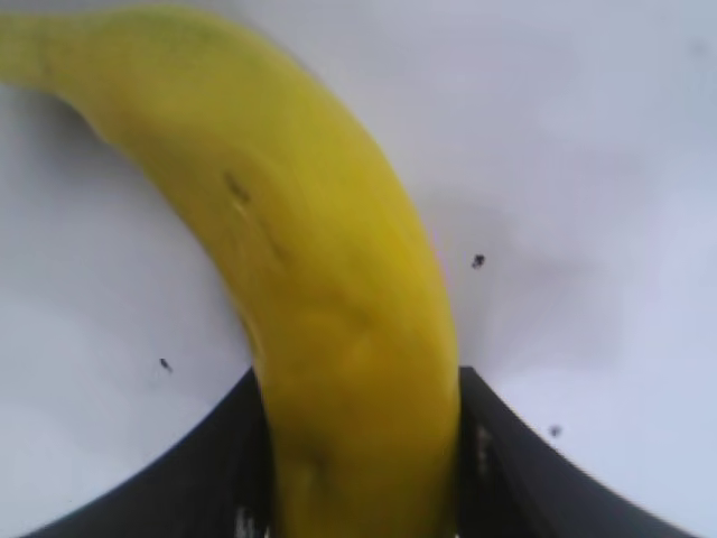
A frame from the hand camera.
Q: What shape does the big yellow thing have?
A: It is long and curved, like an arc.
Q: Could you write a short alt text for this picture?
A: A yellow banana on a pale surface with a few dark specks, seen close up from between dark gripper fingers.
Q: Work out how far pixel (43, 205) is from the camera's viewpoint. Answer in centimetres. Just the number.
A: 12.0
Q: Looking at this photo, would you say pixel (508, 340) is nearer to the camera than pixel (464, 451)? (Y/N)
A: N
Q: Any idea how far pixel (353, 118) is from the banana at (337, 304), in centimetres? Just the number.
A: 5.0
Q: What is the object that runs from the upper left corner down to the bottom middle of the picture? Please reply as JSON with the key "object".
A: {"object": "banana"}
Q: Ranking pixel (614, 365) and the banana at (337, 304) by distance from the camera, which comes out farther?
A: pixel (614, 365)
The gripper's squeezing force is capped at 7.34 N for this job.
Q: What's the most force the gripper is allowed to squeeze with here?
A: The gripper may squeeze with at most 7.34 N.
